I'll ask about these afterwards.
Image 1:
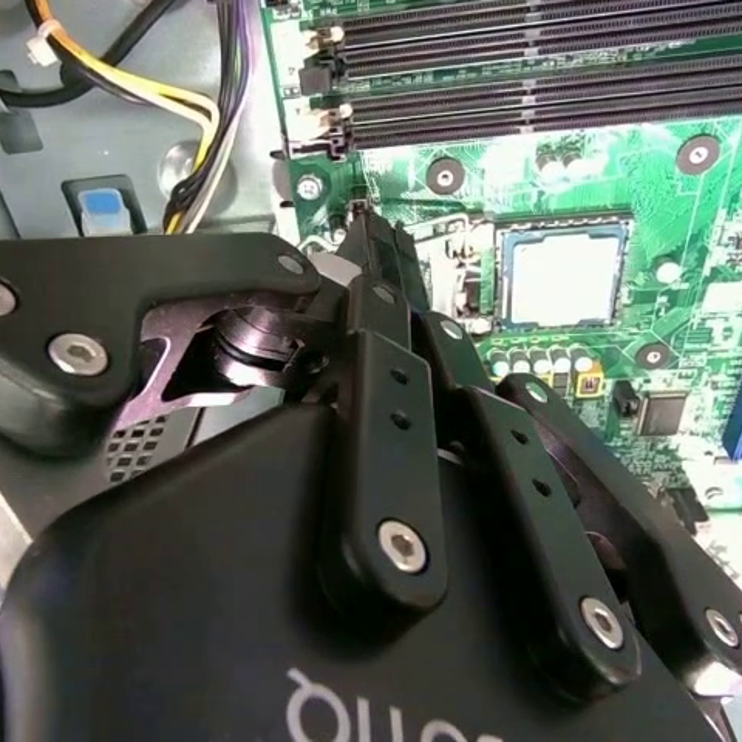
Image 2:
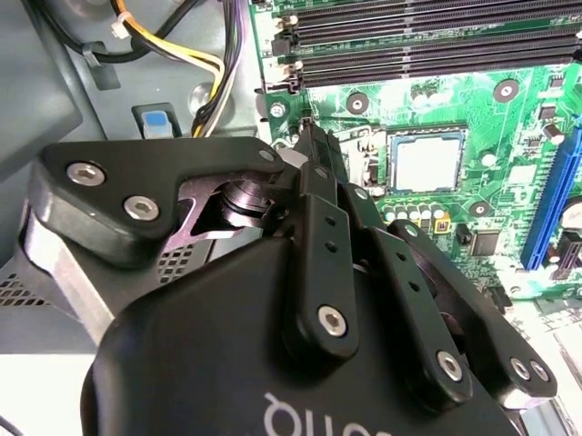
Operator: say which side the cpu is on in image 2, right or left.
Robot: right
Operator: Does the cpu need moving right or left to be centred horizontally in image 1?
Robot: left
